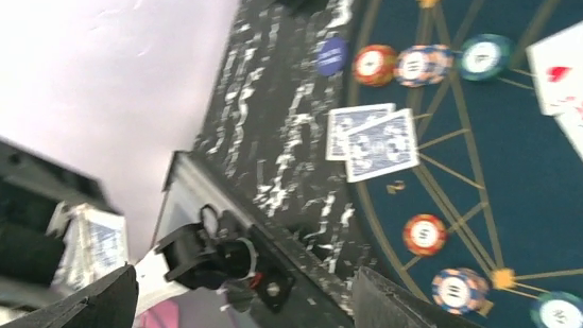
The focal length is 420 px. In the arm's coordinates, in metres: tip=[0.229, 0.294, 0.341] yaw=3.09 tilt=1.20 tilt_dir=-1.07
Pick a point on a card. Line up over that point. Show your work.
Card: pixel (381, 147)
Spot straight below the gripper: (554, 257)
Offset right in the picture ~ -0.160 m
Offset up in the picture ~ 0.120 m
Picture right, in the arm's axes = (cos(yaw), sin(yaw)) = (cos(3.09), sin(3.09)) = (-0.999, 0.052)
Picture up, in the arm's axes = (-sin(yaw), cos(yaw)) = (-0.052, -0.999)
Move = offset right * picture right + offset up * picture up = -0.160 * (-0.999, 0.052) + 0.120 * (-0.052, -0.999) = (0.154, -0.128) m
New position = tip + move = (0.229, 0.294) + (0.154, -0.128) = (0.383, 0.166) m
Length of the move = sqrt(0.154**2 + (-0.128)**2) = 0.200 m
Lined up already (within 0.02 m)? 0.200 >= 0.02, so no
